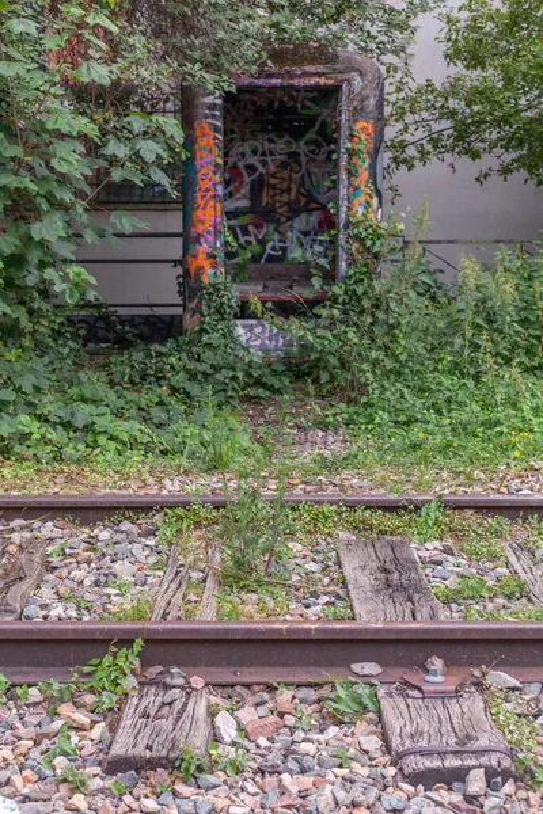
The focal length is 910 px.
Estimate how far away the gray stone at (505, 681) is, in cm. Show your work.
Edge pixels: (485, 676), (522, 686)
True span ≈ 15.4 cm
Span in the image = √((522 − 485)² + (686 − 676)²) = 38 px
Distance from the camera = focal length × true span ÷ span in the image = 910 × 15.4 ÷ 38 = 368.8 cm
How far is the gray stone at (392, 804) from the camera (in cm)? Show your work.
Edge pixels: (381, 803), (406, 804)
True span ≈ 8.4 cm
Span in the image = √((406 − 381)² + (804 − 803)²) = 25 px
Distance from the camera = focal length × true span ÷ span in the image = 910 × 8.4 ÷ 25 = 305.8 cm
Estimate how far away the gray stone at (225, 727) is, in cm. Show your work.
Edge pixels: (223, 709), (227, 745)
True span ≈ 13.3 cm
Span in the image = √((227 − 223)² + (745 − 709)²) = 36 px
Distance from the camera = focal length × true span ÷ span in the image = 910 × 13.3 ÷ 36 = 336.2 cm
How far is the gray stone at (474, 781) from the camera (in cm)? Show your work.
Edge pixels: (475, 768), (475, 797)
True span ≈ 9.7 cm
Span in the image = 797 − 768 = 29 px
Distance from the camera = focal length × true span ÷ span in the image = 910 × 9.7 ÷ 29 = 304.4 cm
